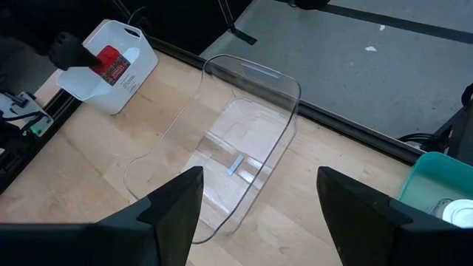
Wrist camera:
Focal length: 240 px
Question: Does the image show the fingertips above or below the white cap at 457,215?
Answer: Above.

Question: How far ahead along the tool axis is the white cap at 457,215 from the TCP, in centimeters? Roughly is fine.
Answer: Approximately 8cm.

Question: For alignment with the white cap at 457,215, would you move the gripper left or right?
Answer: Right.

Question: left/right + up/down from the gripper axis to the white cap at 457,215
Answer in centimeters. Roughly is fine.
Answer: 19cm to the right, 9cm down.

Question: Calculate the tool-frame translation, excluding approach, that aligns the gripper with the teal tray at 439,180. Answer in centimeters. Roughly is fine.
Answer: 26cm to the right, 12cm down.

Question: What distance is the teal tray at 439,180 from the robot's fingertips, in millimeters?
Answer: Approximately 341mm.

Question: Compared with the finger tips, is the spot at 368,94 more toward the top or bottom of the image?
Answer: Top.

